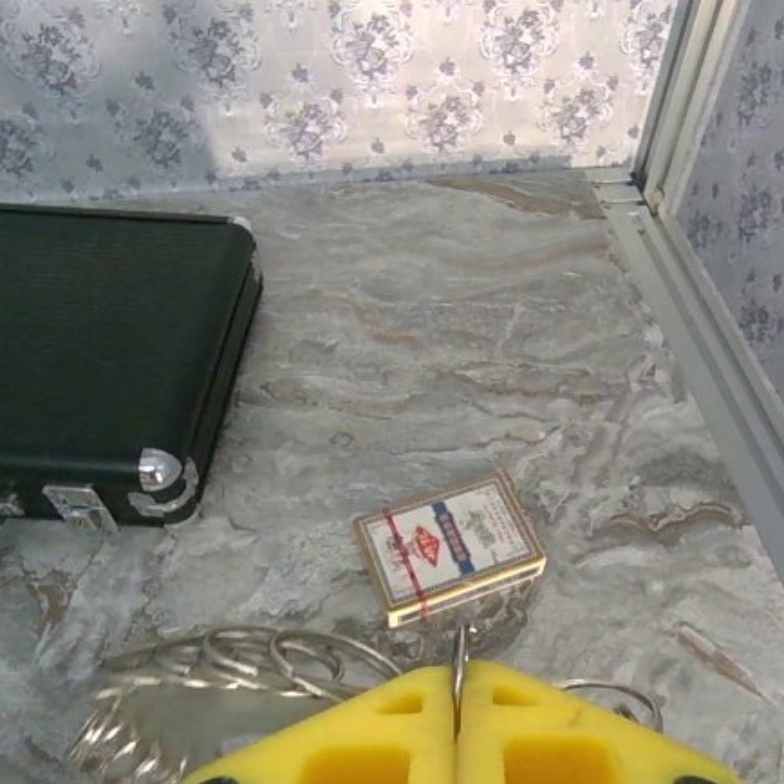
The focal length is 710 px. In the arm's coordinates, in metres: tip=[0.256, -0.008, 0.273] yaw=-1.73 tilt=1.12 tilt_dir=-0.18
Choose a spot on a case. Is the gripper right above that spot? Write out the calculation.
Case: at (31, 353)
Going straight down, the gripper lands: below the image
Gap right in the image ≈ -0.222 m
Gap up in the image ≈ 0.247 m
Image right, in the arm's axes = (cos(yaw), sin(yaw)) = (cos(-1.73), sin(-1.73)) = (-0.159, -0.987)
Image up, in the arm's axes = (-sin(yaw), cos(yaw)) = (0.987, -0.159)
Move = gap right × image right + gap up × image up = -0.222 × (-0.159, -0.987) + 0.247 × (0.987, -0.159) = (0.279, 0.180) m
Goal = tip + move = (0.256, -0.008) + (0.279, 0.180) = (0.535, 0.172) m
Length of the move = √(0.279² + 0.180²) = 0.332 m
Lined up (within 0.02 m)? 0.332 ≥ 0.02, so no
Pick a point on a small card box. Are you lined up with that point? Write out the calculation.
Small card box: at (447, 548)
Going straight down, the gripper lands: below the image
Gap right in the image ≈ 0.004 m
Gap up in the image ≈ 0.158 m
Image right, in the arm's axes = (cos(yaw), sin(yaw)) = (cos(-1.73), sin(-1.73)) = (-0.159, -0.987)
Image up, in the arm's axes = (-sin(yaw), cos(yaw)) = (0.987, -0.159)
Move = gap right × image right + gap up × image up = 0.004 × (-0.159, -0.987) + 0.158 × (0.987, -0.159) = (0.155, -0.029) m
Goal = tip + move = (0.256, -0.008) + (0.155, -0.029) = (0.411, -0.037) m
Length of the move = √(0.155² + (-0.029)²) = 0.158 m
Lined up (within 0.02 m)? 0.158 ≥ 0.02, so no
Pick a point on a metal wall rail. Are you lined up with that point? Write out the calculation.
Metal wall rail: at (772, 488)
Going straight down, the gripper lands: below the image
Gap right in the image ≈ 0.208 m
Gap up in the image ≈ 0.217 m
Image right, in the arm's axes = (cos(yaw), sin(yaw)) = (cos(-1.73), sin(-1.73)) = (-0.159, -0.987)
Image up, in the arm's axes = (-sin(yaw), cos(yaw)) = (0.987, -0.159)
Move = gap right × image right + gap up × image up = 0.208 × (-0.159, -0.987) + 0.217 × (0.987, -0.159) = (0.181, -0.240) m
Goal = tip + move = (0.256, -0.008) + (0.181, -0.240) = (0.437, -0.248) m
Length of the move = √(0.181² + (-0.240)²) = 0.301 m
Lined up (within 0.02 m)? 0.301 ≥ 0.02, so no
